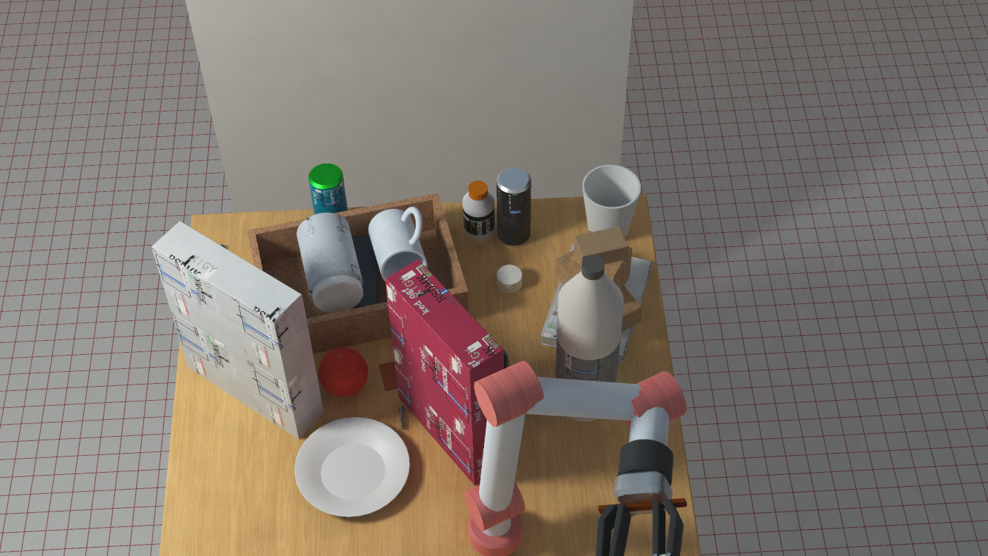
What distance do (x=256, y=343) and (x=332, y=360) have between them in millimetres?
173

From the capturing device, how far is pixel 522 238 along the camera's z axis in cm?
236.2

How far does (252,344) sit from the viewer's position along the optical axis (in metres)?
2.03

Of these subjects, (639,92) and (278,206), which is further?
(639,92)

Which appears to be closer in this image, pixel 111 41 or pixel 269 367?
pixel 269 367

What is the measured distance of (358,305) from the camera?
2249 mm

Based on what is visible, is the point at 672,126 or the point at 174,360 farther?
the point at 672,126

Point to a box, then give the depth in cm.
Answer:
[602,245], 216.7 cm

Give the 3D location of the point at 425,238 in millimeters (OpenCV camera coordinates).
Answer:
(-109, -63, 2385)

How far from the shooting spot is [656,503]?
165.8cm

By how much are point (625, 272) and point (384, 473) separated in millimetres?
461

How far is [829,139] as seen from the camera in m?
3.65

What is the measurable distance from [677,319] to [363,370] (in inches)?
51.01

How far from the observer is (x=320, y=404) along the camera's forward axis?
2166 millimetres

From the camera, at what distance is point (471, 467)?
6.819 ft

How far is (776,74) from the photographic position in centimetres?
379.2

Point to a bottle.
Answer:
(589, 326)

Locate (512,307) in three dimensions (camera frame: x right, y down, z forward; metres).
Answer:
(0.029, 0.045, 2.302)

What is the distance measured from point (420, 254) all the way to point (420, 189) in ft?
2.36
